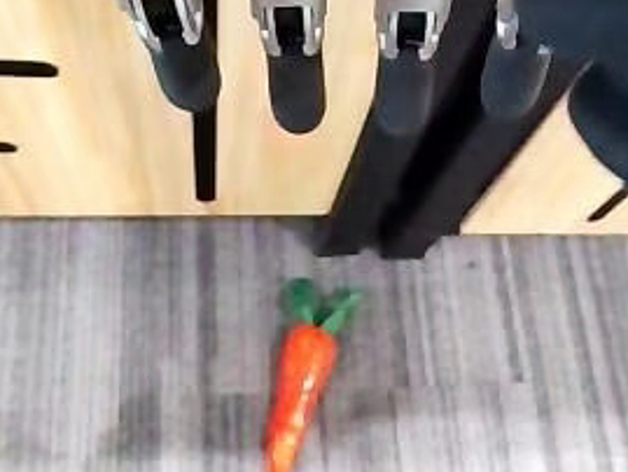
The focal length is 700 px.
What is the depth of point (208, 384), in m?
0.675
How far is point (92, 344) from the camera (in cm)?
66.5
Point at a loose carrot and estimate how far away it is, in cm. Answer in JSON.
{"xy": [299, 382], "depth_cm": 68.0}
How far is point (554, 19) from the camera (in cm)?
6.7
